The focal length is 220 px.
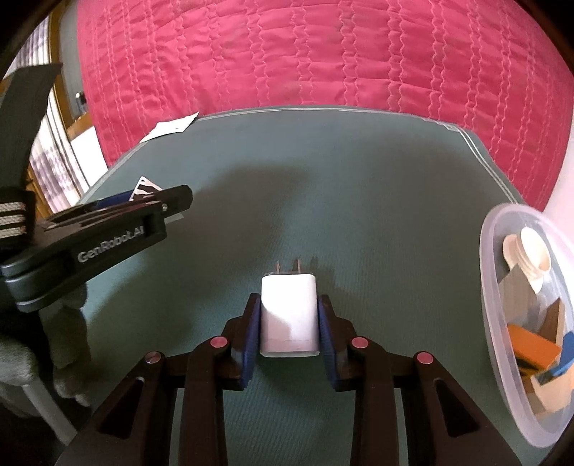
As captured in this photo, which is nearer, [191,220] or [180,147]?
[191,220]

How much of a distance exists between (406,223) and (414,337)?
0.320ft

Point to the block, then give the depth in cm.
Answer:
(145,188), 14.9 cm

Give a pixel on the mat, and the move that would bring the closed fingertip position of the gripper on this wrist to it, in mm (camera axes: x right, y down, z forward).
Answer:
[322, 179], offset (35, -101, 88)

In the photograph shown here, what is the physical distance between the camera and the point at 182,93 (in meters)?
0.439

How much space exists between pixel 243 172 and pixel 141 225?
0.176m

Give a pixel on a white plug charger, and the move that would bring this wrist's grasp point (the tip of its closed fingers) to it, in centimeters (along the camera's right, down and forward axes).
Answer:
(289, 315), offset (0.0, 0.0, -2.1)

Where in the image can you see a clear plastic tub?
(502, 322)

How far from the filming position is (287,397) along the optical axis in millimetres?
97

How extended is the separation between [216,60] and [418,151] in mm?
481

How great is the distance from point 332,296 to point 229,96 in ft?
1.710

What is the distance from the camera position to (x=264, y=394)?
0.099 m

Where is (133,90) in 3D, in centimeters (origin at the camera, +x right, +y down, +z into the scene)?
(-47.0, -46.7, 43.3)

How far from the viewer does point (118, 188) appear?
0.284m

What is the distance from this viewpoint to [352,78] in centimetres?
35.9

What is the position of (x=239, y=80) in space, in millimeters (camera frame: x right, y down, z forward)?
(-111, -379, 406)

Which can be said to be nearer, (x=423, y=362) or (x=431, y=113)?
(x=423, y=362)

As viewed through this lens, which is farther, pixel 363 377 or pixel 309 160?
pixel 309 160

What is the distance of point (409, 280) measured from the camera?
0.134 metres

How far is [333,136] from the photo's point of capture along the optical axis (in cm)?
29.0

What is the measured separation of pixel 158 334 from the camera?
12.5cm
